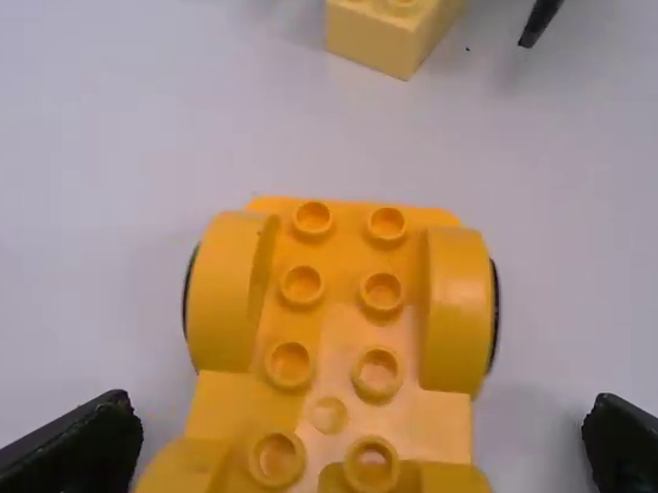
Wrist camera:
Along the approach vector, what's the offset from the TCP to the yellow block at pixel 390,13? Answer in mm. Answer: 94 millimetres.
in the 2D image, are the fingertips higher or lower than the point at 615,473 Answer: Higher.
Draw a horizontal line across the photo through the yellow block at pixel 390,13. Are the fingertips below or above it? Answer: Below.
